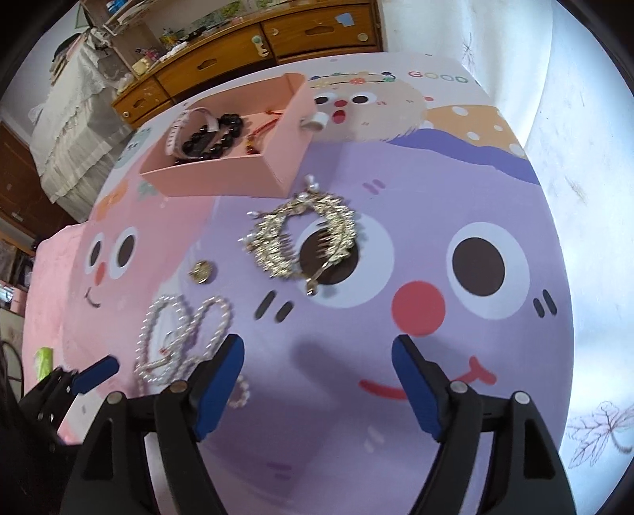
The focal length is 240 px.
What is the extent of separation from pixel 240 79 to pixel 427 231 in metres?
0.41

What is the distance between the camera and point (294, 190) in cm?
18.3

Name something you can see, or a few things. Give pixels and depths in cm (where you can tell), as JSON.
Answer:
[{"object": "gold leaf headpiece", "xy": [277, 246], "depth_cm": 16.6}, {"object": "pink tray", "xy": [222, 180], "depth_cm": 17.7}, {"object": "pearl necklace", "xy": [148, 329]}, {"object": "gold coin pendant", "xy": [202, 271], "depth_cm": 17.4}, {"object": "black bead bracelet", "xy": [209, 136]}]

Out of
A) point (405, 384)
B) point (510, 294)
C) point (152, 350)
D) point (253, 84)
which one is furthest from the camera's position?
point (253, 84)

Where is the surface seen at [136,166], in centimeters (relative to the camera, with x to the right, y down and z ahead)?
(-30.7, -17.9, 29.5)

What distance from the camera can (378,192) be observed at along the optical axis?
6.52 inches

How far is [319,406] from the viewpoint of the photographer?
0.420ft

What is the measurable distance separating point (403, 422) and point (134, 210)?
36.2cm

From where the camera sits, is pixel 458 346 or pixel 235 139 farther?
pixel 235 139

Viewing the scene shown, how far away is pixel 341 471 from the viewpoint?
110 millimetres

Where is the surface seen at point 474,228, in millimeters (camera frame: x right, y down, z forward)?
(108, -31, 140)

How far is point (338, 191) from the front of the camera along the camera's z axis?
0.17m

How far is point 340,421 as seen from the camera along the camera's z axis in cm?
12.2

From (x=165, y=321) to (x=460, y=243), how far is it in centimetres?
23.4

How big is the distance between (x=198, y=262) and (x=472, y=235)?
204mm

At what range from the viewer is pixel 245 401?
0.451ft

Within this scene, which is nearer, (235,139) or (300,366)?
(300,366)

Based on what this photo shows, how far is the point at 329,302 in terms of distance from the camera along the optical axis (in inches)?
5.83
